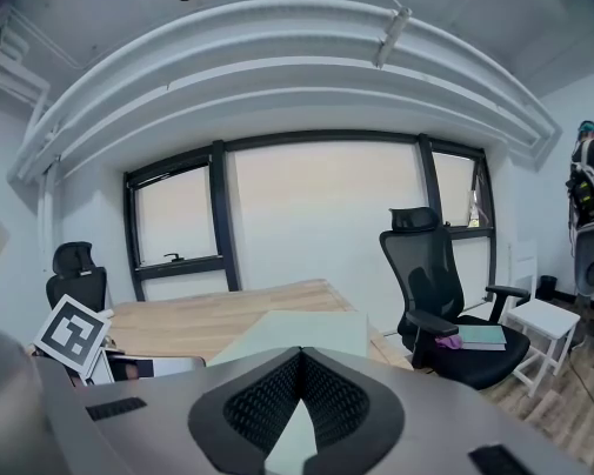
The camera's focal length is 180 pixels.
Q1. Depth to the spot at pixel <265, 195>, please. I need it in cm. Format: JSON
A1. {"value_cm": 120.4}

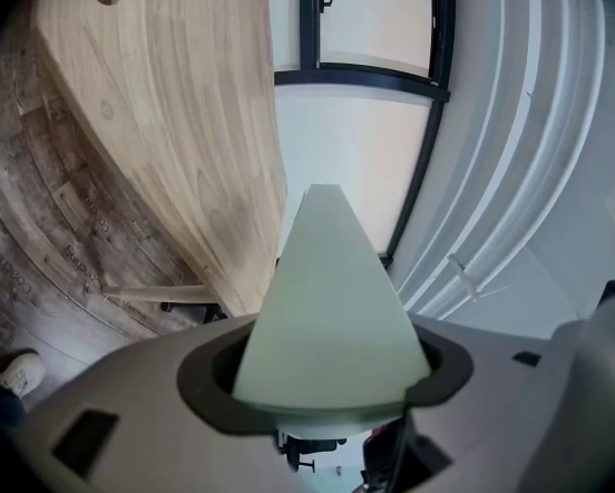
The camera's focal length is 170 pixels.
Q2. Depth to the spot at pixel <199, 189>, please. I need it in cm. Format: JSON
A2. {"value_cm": 19.3}

